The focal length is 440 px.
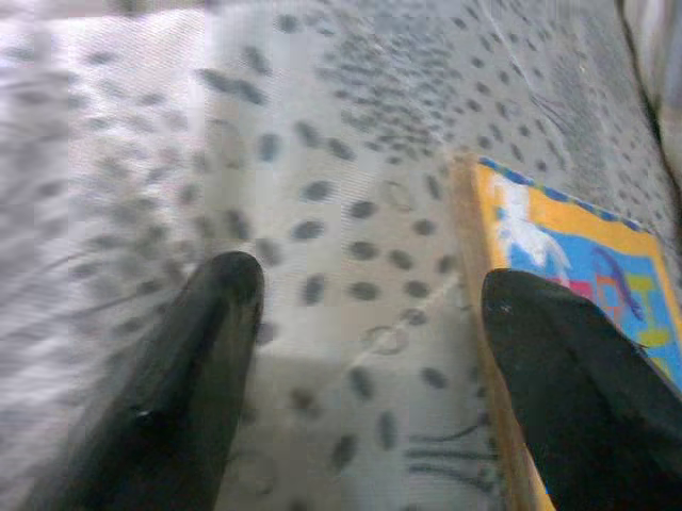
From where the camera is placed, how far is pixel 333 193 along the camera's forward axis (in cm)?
11.6

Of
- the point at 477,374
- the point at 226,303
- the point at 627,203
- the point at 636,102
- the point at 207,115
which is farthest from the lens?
the point at 636,102

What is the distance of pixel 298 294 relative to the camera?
104 millimetres

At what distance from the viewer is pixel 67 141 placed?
0.088m

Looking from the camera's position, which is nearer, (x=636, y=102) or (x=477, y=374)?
(x=477, y=374)

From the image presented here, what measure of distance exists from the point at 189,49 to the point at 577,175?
17.6cm

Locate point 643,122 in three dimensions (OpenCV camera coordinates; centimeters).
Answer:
(19.7, -8.5, 27.8)

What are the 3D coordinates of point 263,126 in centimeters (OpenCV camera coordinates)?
(-2.0, -3.3, 11.2)

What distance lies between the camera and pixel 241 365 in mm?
87

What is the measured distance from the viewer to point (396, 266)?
12.1cm

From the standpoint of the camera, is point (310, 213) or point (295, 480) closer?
point (295, 480)

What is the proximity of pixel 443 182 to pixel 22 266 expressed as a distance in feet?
0.373

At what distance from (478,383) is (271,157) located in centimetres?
8.6

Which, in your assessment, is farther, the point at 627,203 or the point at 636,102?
the point at 636,102

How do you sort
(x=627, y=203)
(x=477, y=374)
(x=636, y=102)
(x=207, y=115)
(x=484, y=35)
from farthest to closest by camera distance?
1. (x=636, y=102)
2. (x=627, y=203)
3. (x=484, y=35)
4. (x=477, y=374)
5. (x=207, y=115)

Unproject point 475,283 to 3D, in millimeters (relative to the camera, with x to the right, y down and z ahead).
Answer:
(42, 10, 135)

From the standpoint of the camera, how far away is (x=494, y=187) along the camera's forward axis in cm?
15.1

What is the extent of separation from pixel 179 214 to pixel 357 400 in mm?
60

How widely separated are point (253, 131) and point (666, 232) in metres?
0.252

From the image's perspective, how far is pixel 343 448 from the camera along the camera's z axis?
0.097m

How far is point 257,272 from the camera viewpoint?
97mm

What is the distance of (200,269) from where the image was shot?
9.1 centimetres

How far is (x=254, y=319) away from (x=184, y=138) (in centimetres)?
4.5
